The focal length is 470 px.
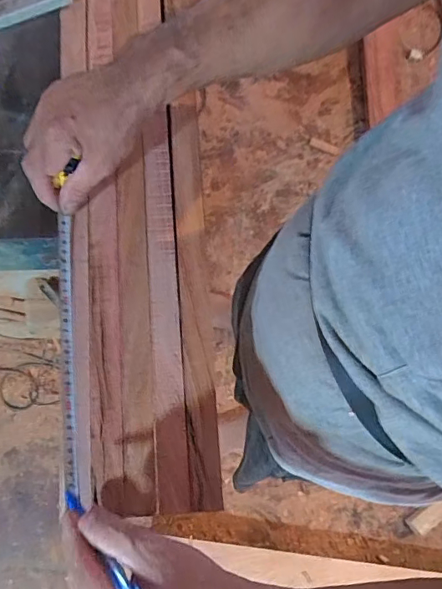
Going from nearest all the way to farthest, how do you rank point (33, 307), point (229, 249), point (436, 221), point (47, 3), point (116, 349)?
point (436, 221), point (116, 349), point (47, 3), point (33, 307), point (229, 249)

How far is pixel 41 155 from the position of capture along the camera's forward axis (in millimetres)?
410

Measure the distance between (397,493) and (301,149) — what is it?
1.431 m

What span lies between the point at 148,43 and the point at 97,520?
0.375 m

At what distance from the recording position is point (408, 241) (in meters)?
0.303

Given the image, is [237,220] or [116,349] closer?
[116,349]

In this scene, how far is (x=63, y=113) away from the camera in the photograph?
1.296ft

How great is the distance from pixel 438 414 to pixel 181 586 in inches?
7.82

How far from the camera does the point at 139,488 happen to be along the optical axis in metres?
0.391

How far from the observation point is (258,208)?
1.590 meters

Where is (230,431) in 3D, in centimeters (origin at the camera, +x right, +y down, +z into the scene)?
(2.3, 38.2, 127.9)

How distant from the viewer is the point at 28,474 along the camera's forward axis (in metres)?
1.161

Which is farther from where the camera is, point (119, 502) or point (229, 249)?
point (229, 249)

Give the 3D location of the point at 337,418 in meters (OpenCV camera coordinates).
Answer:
(0.094, 0.102, 0.386)

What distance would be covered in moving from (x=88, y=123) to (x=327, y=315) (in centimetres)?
25.0

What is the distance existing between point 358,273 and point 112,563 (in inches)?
9.97

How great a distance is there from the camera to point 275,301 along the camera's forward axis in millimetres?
419

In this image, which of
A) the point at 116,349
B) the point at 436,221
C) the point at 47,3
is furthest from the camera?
the point at 47,3

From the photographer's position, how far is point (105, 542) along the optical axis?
0.975 ft

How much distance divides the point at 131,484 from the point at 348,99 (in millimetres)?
1699

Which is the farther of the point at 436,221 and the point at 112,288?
the point at 112,288

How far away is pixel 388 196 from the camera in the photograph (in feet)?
1.071

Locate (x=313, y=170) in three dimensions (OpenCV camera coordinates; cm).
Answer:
(30.1, -40.6, 166.6)
